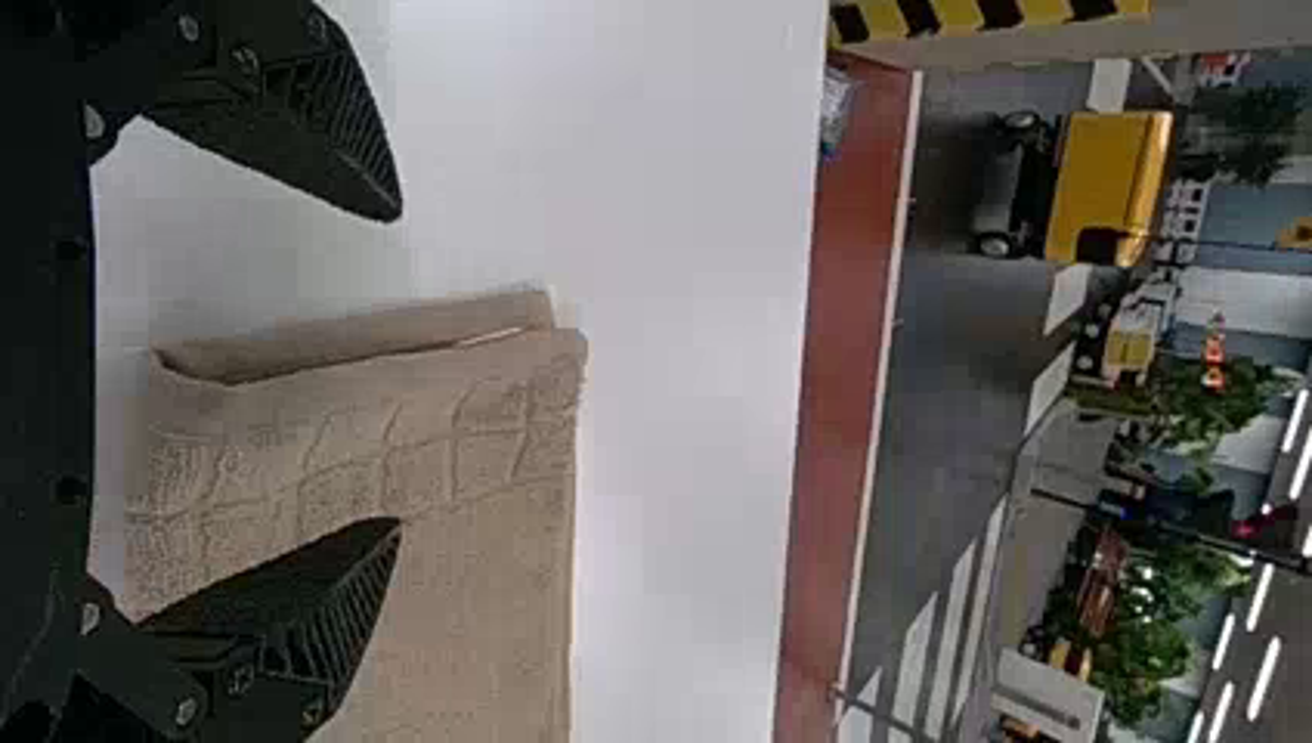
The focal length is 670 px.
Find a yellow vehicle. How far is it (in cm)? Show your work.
Location: (1072, 178)
Edges: (1066, 262), (1075, 117)
Size in pixels = sqrt((1075 - 1066)^2 + (262 - 117)^2) = 145 px
Actual size ≈ 69.9 cm
Distance = focal length * actual size / size in pixels = 670 * 69.9 / 145 = 323.0 cm
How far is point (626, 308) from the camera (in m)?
0.34
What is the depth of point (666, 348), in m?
0.38
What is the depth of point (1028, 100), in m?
3.97
